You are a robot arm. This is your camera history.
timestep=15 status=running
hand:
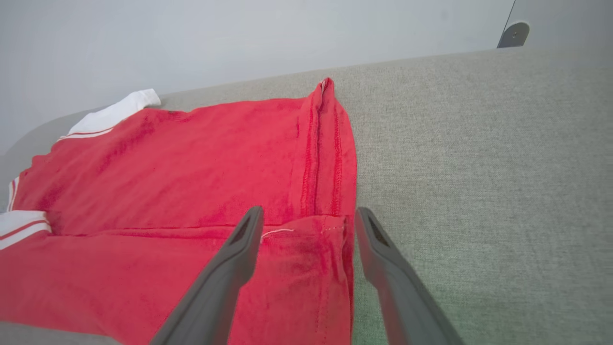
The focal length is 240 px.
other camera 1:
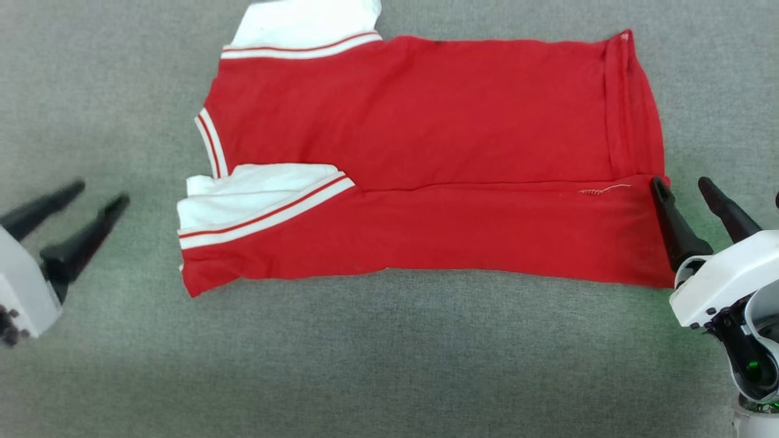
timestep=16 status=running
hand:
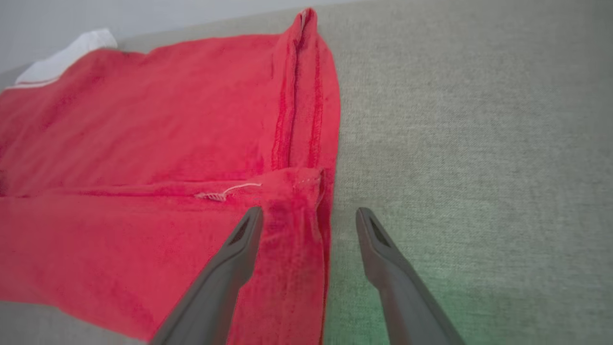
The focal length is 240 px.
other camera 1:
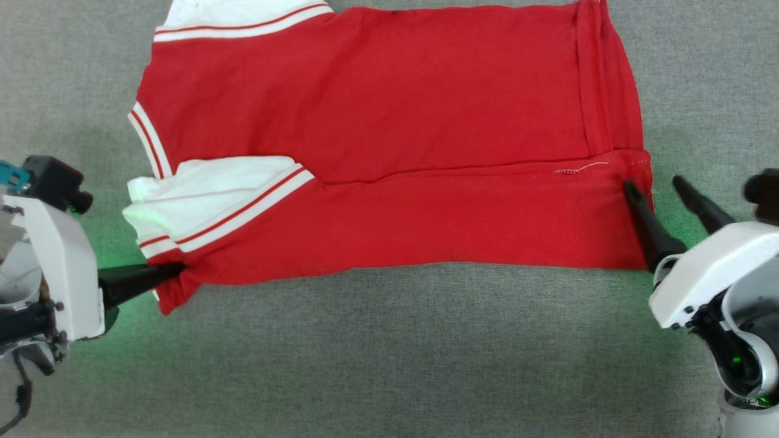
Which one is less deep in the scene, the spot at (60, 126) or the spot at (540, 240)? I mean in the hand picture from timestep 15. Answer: spot at (540, 240)
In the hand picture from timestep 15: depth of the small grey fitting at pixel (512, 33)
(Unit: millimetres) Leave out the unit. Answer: 391
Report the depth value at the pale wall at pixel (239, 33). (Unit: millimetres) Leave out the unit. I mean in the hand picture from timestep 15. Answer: 441
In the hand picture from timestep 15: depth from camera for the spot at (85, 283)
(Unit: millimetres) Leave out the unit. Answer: 173
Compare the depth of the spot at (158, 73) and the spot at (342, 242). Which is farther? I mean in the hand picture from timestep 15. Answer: spot at (158, 73)
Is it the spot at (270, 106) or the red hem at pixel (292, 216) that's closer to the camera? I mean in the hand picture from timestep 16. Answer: red hem at pixel (292, 216)
